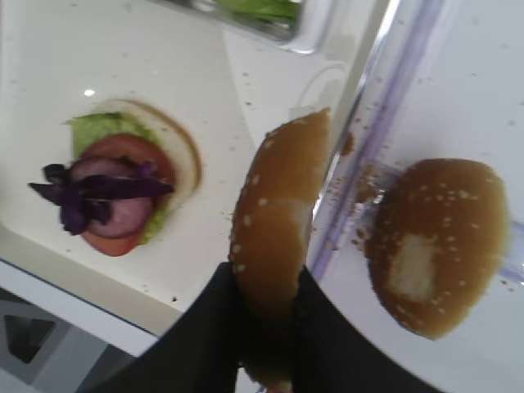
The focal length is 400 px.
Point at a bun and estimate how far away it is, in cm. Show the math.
Location: (437, 245)
Endpoints: (406, 329), (468, 160)
Span in the image = sqrt((468 - 406)^2 + (329 - 160)^2) = 180 px
Actual span ≈ 8.3 cm
Depth = focal length * actual span / span in the image = 400 * 8.3 / 180 = 18.4 cm
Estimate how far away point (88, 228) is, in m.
0.26
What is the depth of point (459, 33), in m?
0.21
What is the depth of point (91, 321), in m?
0.35
